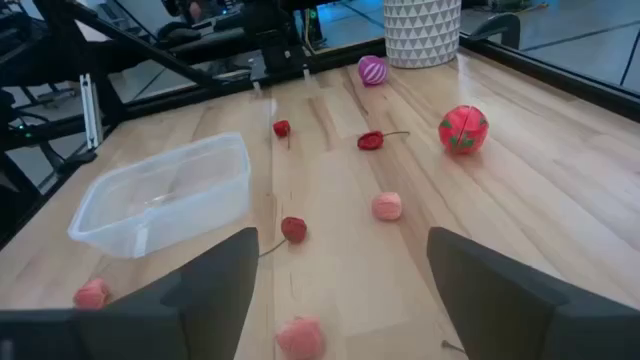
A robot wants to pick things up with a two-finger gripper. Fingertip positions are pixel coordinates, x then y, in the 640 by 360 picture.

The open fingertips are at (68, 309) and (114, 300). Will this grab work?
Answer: Yes

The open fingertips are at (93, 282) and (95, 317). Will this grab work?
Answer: No

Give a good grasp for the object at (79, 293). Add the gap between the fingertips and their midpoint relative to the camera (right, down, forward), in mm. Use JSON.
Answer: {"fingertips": [[66, 310], [120, 287]], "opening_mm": 46, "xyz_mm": [-196, 103, 281]}

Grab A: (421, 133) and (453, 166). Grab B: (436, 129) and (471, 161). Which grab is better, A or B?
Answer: B

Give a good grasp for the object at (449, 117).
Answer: [[428, 140], [498, 140]]

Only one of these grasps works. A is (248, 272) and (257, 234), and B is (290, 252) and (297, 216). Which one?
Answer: B

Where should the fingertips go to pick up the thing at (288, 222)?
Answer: [[273, 241], [317, 225]]

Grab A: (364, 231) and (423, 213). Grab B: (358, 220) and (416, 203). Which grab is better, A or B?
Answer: B

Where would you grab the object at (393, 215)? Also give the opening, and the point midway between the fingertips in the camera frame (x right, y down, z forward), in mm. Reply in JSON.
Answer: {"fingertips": [[362, 213], [412, 209]], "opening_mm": 45, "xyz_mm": [64, 27, 295]}

